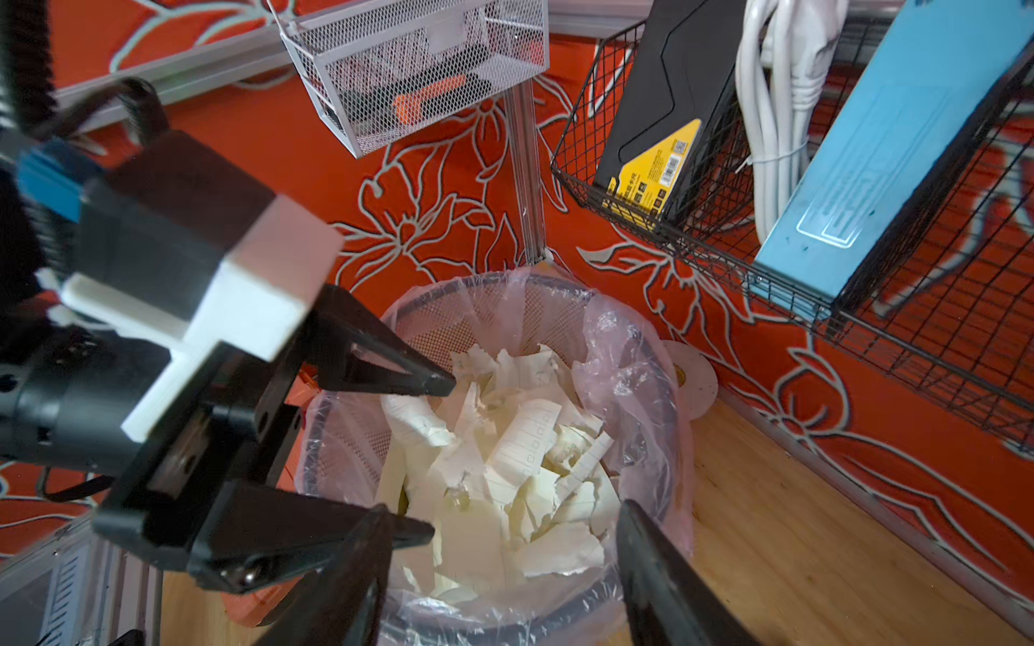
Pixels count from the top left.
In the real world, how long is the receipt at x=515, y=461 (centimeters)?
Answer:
I'd guess 7.9cm.
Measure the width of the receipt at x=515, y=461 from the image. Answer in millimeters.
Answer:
34mm or so.
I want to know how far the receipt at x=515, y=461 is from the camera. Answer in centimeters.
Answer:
Roughly 26.2cm.
